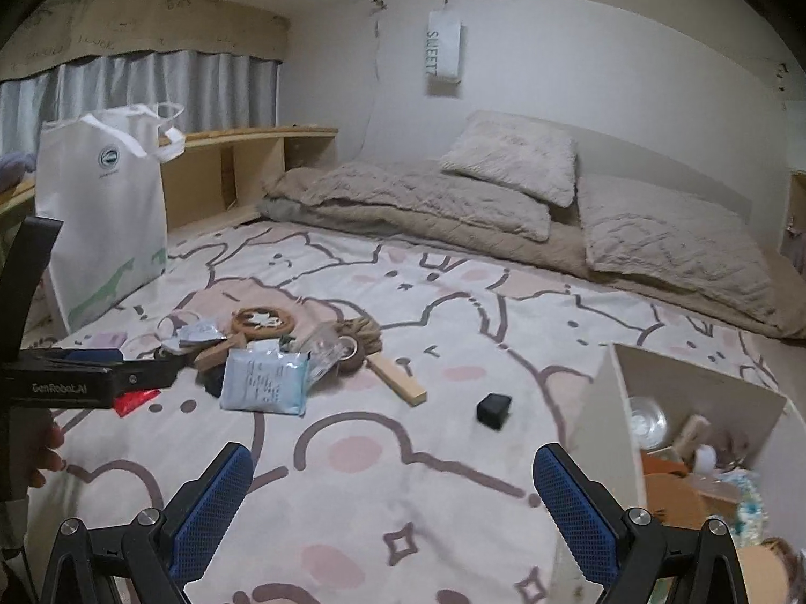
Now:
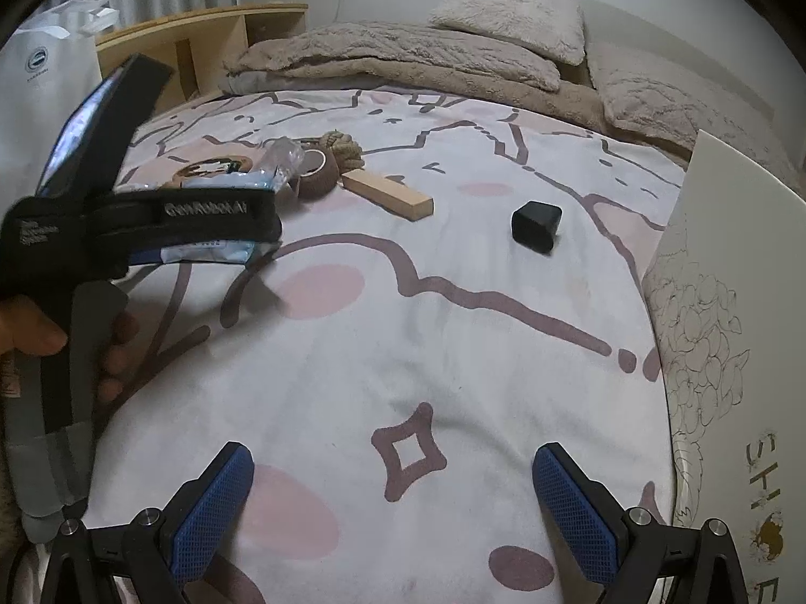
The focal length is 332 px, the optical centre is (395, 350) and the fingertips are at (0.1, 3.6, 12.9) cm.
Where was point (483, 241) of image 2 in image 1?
[456, 424]
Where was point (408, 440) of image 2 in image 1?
[401, 539]
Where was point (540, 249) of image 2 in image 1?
[493, 427]
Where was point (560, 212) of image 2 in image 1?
[511, 399]
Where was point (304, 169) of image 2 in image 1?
[342, 354]
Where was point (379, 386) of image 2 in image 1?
[388, 512]
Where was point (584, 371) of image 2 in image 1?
[503, 506]
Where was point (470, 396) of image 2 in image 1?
[433, 518]
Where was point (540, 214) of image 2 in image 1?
[496, 404]
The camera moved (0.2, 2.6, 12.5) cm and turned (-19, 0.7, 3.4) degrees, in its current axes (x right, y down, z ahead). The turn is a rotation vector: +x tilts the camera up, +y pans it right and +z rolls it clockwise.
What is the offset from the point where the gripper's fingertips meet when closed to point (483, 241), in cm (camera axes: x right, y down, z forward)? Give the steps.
Same point in image 1: (456, 424)
Lens distortion: too large to triangulate
Depth by eye ≈ 18.3 cm
Right of the camera ≈ 5.2 cm
Down from the camera ≈ -6.4 cm
Offset = (right, down, depth) - fingertips = (5.2, -6.4, 18.3) - (0.1, 3.6, 12.9) = (5.1, -10.0, 5.4) cm
Between the fingers? no
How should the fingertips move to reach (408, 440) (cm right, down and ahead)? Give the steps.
Same point in image 1: (401, 539)
Lens distortion: too large to triangulate
Depth by eye ≈ 11.1 cm
Right of the camera = (x - centre x) × depth / focal length = (408 - 395) × 11.1 / 332 = 0.4 cm
Down from the camera = (y - centre y) × depth / focal length = (440 - 350) × 11.1 / 332 = 3.0 cm
Offset = (right, down, depth) - fingertips = (0.4, 3.0, 11.1) - (0.1, 3.6, 12.9) = (0.3, -0.6, -1.8) cm
Between the fingers? maybe
